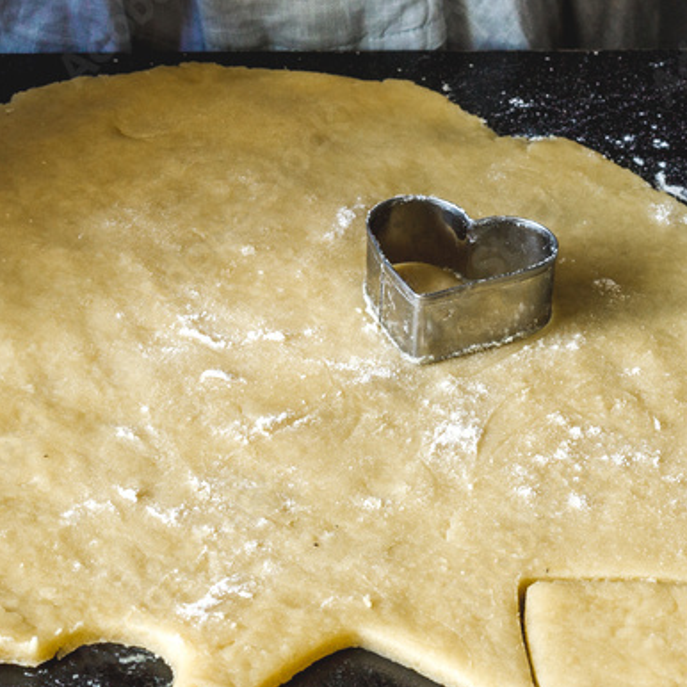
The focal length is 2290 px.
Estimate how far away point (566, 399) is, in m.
0.655
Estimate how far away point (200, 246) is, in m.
0.723
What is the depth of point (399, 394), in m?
0.660
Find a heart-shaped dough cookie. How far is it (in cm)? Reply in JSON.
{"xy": [650, 652], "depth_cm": 58.1}
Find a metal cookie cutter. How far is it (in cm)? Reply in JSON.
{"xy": [468, 255], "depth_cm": 71.1}
